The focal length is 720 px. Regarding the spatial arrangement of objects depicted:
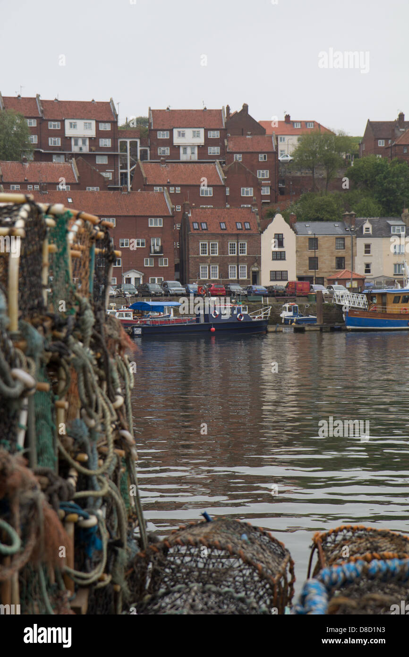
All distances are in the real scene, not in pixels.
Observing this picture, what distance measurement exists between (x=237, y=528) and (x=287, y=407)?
13.0 meters

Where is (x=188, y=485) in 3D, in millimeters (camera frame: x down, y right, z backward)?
(2321, -241, -10711)

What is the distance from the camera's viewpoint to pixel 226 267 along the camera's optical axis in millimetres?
78375

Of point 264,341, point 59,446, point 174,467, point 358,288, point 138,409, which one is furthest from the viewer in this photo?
point 358,288

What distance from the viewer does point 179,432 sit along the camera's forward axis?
50.6 feet

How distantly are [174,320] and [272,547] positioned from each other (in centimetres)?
4893

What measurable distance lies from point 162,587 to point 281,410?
42.8ft

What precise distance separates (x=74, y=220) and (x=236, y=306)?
5178cm

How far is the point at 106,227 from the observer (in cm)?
599

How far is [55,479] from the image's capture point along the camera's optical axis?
431 cm

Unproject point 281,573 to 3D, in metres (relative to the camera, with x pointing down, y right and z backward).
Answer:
(1.82, 0.57, -5.38)

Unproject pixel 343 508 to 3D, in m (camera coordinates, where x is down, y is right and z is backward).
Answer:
(2.33, 1.79, -9.38)

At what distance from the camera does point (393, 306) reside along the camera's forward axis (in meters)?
58.3

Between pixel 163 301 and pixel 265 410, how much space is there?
45027mm

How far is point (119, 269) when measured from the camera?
76062mm

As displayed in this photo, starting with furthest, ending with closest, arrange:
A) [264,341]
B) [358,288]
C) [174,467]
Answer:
1. [358,288]
2. [264,341]
3. [174,467]

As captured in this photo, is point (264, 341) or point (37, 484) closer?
point (37, 484)

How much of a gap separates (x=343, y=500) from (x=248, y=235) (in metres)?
69.9

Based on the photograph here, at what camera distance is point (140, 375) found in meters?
28.3

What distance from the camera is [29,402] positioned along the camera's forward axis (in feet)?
13.9

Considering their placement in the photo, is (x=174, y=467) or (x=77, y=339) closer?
(x=77, y=339)

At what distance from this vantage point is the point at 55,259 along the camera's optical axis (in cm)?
496
